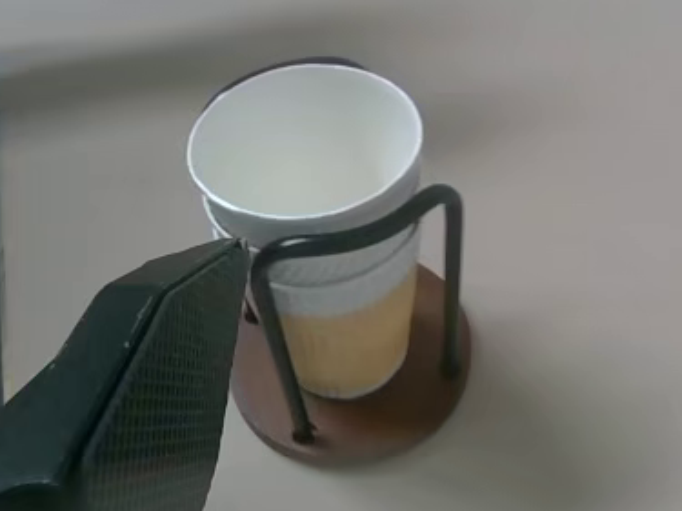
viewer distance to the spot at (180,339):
79 mm
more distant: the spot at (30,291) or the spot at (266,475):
the spot at (30,291)
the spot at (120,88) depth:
458 mm
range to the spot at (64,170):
414 mm
